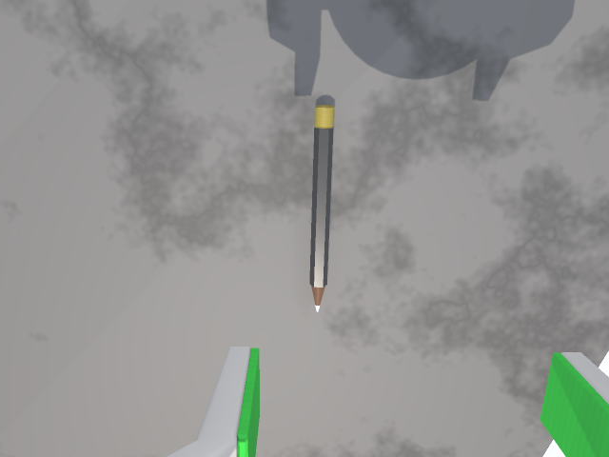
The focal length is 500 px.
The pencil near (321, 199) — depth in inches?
about 8.9 inches
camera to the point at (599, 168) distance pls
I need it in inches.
about 9.0 inches
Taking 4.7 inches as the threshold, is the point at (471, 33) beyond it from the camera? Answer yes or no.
yes
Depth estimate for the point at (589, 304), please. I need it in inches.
about 9.8 inches
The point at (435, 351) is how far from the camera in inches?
about 10.1 inches
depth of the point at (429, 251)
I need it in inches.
about 9.5 inches
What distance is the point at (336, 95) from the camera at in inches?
about 8.7 inches
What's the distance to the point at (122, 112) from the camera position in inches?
about 8.8 inches
